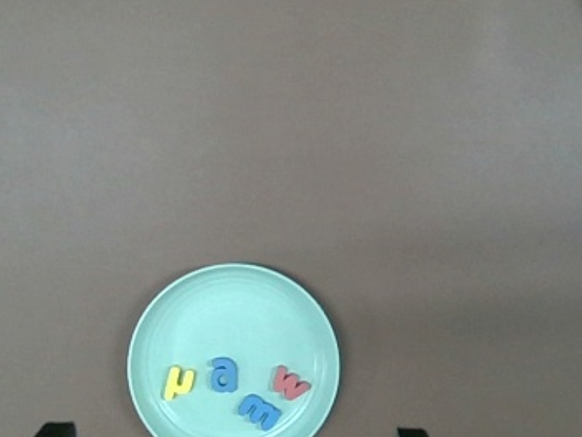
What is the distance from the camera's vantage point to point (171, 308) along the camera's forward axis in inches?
24.12

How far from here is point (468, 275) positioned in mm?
641

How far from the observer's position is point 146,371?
24.02 inches

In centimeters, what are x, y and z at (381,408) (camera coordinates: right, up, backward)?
(9.0, -18.9, -64.0)

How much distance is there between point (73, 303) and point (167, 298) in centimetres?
9.4

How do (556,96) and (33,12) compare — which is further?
(556,96)

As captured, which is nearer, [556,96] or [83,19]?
[83,19]

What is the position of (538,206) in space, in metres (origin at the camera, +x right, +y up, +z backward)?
(0.246, 0.012, -0.644)

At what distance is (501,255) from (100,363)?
41.0 cm

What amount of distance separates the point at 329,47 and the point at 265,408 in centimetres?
35.5

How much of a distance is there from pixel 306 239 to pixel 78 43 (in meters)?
0.29

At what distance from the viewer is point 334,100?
24.57 inches

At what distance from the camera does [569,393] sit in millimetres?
655

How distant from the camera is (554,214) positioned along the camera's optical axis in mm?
646

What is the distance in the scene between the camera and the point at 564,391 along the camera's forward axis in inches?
25.75

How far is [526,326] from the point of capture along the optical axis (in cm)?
64.8

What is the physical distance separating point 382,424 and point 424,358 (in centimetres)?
7.8

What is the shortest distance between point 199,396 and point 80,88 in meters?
0.32

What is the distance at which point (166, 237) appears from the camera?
617mm

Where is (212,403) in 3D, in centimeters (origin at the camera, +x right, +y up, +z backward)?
(-7.7, -18.0, -62.2)
